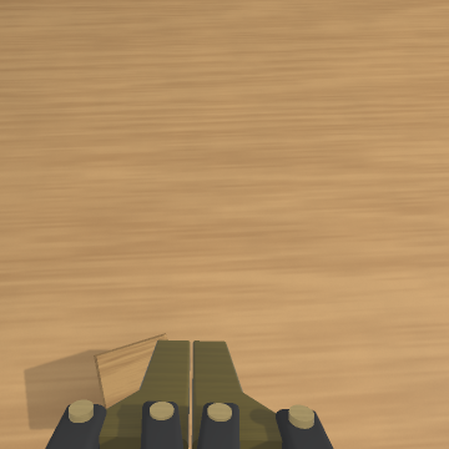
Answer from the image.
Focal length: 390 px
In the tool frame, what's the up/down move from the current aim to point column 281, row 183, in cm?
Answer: Up 3.4 cm
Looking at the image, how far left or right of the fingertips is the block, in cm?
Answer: Left 3.0 cm
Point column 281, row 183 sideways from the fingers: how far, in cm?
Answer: Right 6.2 cm
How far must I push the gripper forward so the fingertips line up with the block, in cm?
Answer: 5.9 cm
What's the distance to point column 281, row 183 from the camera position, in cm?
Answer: 27.1 cm
